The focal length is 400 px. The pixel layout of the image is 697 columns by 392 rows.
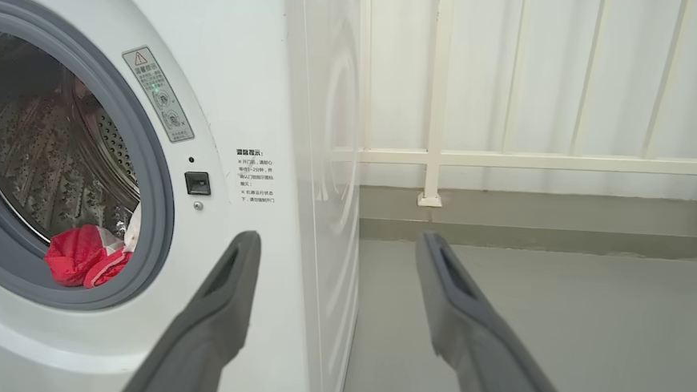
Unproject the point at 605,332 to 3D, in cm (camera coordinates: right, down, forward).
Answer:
(55.0, 29.3, 85.0)

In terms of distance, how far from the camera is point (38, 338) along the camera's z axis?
46.7cm

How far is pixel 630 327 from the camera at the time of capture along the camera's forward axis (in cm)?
86.4

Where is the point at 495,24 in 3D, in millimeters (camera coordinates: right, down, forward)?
(436, -512, 1211)

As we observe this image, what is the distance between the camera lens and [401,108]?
1330 mm

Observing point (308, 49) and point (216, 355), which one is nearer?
point (216, 355)

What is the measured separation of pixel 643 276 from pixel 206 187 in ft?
3.787

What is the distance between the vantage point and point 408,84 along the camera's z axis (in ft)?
4.269

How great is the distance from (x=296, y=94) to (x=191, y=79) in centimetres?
8.3

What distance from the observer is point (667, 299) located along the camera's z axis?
953 millimetres

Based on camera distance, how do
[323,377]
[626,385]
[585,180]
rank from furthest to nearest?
[585,180]
[626,385]
[323,377]

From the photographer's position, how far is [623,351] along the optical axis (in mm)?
797

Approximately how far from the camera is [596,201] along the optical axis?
1325mm

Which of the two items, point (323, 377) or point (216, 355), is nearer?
point (216, 355)

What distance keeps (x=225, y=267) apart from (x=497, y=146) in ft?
4.410

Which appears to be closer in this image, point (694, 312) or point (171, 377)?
point (171, 377)

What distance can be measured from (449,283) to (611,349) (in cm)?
92.6

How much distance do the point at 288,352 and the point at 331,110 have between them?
0.260 metres

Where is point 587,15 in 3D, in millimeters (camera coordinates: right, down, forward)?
(672, -508, 1145)

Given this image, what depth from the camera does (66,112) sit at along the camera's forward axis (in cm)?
71.6

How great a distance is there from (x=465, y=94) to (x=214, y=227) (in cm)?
110.7

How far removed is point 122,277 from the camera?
16.01 inches

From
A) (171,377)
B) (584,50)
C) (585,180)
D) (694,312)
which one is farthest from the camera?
(585,180)
